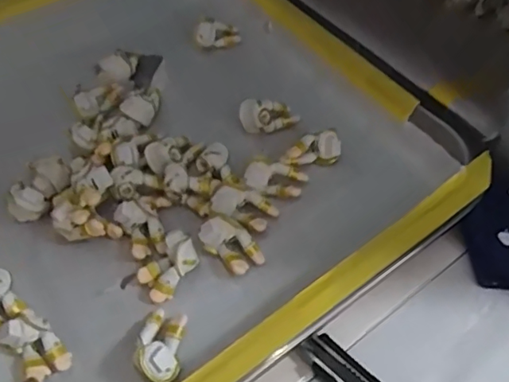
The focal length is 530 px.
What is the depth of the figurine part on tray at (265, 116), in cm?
29.4
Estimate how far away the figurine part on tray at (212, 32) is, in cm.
34.4
